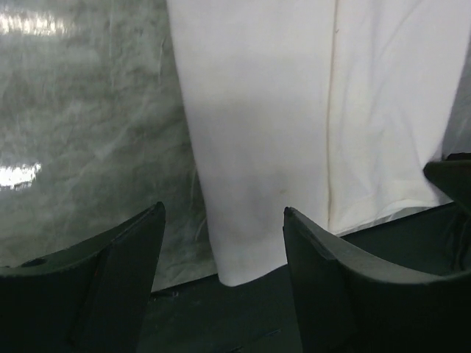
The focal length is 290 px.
Measure how far the cloth @ (318, 101) is from the gripper's fingertips.
=> 0.104 m
